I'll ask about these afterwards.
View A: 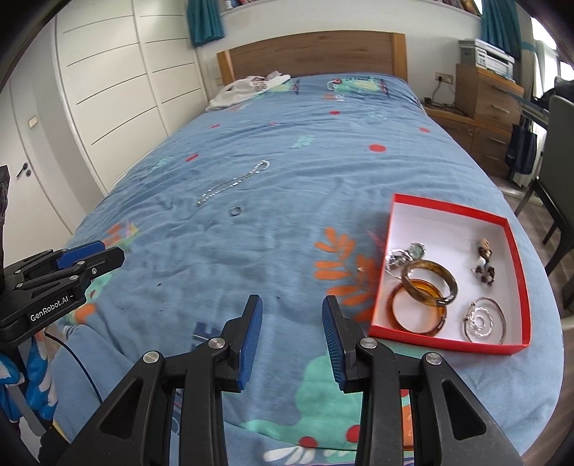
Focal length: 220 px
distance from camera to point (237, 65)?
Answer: About 55.2 inches.
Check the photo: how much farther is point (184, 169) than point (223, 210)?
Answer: About 6.5 inches.
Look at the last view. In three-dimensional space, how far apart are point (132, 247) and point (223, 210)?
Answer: About 8.5 inches.
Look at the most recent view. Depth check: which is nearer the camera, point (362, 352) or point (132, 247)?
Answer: Point (362, 352).
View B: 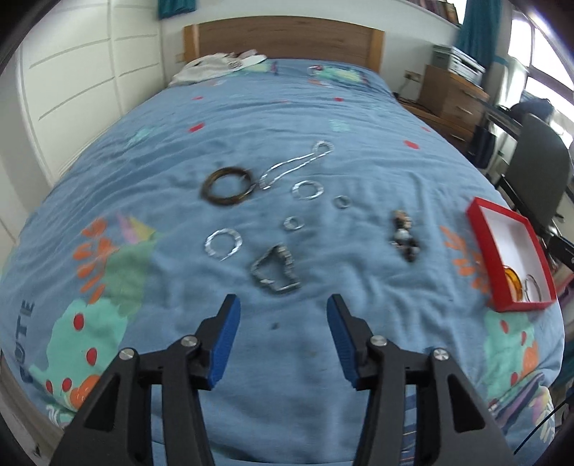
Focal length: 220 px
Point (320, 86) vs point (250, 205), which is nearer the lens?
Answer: Point (250, 205).
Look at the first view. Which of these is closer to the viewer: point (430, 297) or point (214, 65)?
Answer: Point (430, 297).
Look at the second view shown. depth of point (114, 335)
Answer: About 6.5 inches.
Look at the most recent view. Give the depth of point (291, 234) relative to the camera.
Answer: About 9.9 inches.
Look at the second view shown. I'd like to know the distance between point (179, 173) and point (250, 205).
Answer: About 5.8 inches.
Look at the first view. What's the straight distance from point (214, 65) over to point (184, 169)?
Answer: About 69.4 inches.
